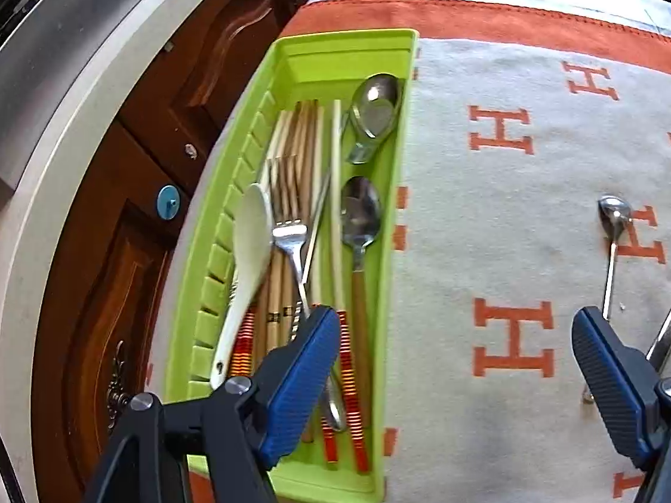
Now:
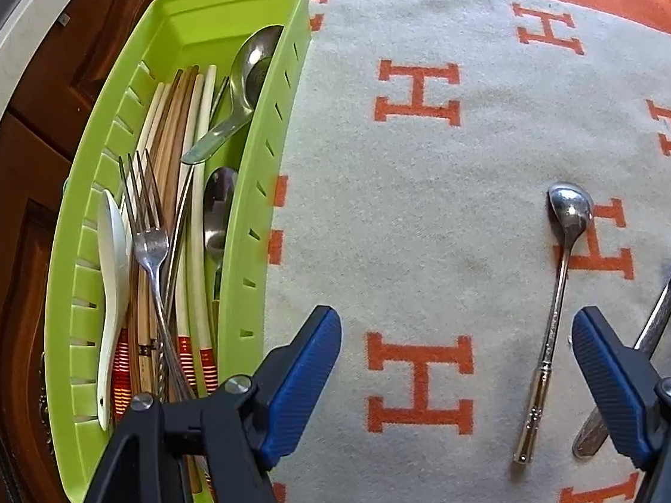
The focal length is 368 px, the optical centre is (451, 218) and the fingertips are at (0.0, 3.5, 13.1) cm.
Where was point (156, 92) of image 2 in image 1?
[280, 117]
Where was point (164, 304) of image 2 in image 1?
[304, 277]
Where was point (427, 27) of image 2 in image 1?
[501, 80]
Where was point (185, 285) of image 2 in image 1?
[322, 263]
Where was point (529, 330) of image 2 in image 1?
[592, 296]
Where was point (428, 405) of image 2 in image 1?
[520, 353]
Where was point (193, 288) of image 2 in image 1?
[333, 265]
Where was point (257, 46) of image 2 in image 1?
[371, 88]
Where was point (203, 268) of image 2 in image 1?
[341, 250]
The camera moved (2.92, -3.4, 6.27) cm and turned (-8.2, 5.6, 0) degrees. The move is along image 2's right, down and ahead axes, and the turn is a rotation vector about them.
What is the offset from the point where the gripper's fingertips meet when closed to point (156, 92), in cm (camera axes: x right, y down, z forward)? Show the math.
Same point in image 1: (280, 117)
Lens distortion: too large to triangulate
Depth by eye ≈ 16.5 cm
Right of the camera ≈ -18.5 cm
Down from the camera ≈ -7.9 cm
From the fingertips = (right, down, depth) − fingertips = (-18.5, -7.9, 16.5) − (0.0, 3.5, 13.1) = (-18.5, -11.4, 3.4) cm
Between the fingers? no
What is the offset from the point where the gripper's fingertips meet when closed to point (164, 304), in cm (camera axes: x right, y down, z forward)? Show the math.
Same point in image 1: (304, 277)
Lens distortion: too large to triangulate
Depth by eye ≈ 12.8 cm
Right of the camera ≈ -13.3 cm
Down from the camera ≈ 4.0 cm
From the fingertips = (right, down, depth) − fingertips = (-13.3, 4.0, 12.8) − (0.0, 3.5, 13.1) = (-13.3, 0.5, -0.3) cm
Between the fingers? no
